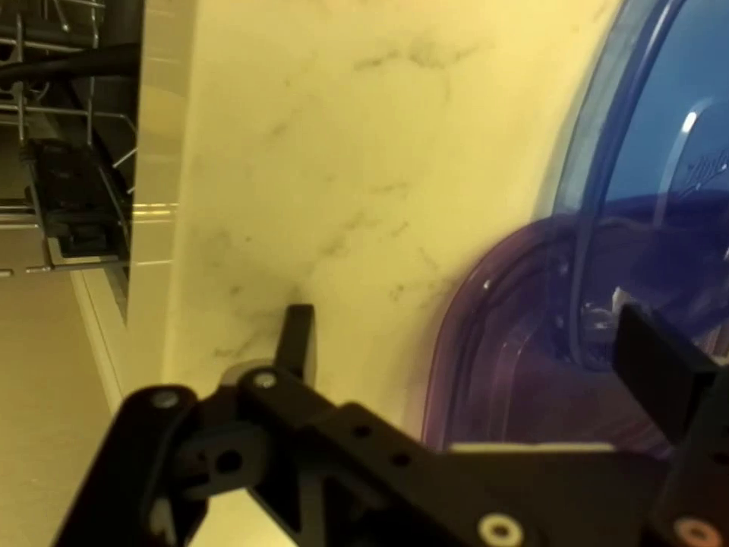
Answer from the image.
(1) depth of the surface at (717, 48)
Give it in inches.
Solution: roughly 7.6 in
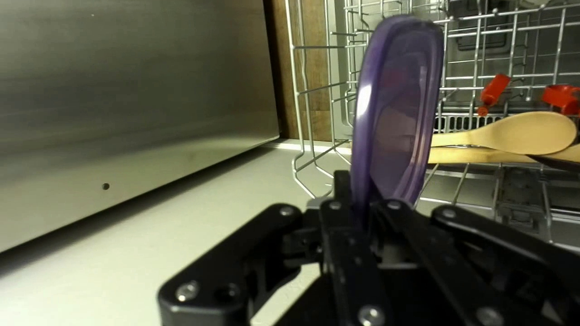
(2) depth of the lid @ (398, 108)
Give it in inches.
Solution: roughly 7.7 in
